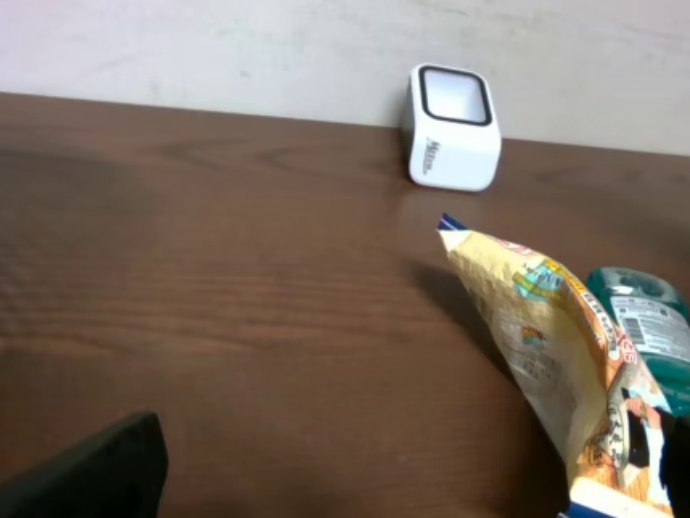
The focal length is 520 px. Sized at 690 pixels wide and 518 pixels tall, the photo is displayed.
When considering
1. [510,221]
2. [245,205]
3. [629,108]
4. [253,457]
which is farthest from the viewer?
[629,108]

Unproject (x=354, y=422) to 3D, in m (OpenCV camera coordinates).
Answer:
(0.006, 0.089, 0.286)

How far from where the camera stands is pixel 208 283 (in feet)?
1.189

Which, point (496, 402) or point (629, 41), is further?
point (629, 41)

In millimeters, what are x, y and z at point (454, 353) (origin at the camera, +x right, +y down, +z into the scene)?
(72, 62, 337)

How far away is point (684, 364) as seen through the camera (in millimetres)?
301

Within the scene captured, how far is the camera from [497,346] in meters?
0.345

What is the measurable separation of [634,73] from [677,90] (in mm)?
82

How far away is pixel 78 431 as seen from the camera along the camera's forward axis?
0.873 feet

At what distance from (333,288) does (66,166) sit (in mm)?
252

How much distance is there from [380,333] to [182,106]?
0.372 m

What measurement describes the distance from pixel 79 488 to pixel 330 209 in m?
0.388

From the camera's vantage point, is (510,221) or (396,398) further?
(510,221)

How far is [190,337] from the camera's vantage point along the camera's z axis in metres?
0.322

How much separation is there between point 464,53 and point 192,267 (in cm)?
39.8

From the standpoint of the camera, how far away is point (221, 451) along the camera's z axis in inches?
10.44

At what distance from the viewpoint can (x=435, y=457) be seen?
274mm

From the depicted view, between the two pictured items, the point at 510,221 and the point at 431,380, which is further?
the point at 510,221

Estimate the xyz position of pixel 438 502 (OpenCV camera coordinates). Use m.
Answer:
(0.046, 0.120, 0.253)

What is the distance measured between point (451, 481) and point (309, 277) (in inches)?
6.83

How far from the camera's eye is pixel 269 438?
0.897ft

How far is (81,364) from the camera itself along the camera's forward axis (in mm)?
298

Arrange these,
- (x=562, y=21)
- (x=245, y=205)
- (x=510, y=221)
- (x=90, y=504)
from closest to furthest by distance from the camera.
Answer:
(x=90, y=504) < (x=245, y=205) < (x=510, y=221) < (x=562, y=21)
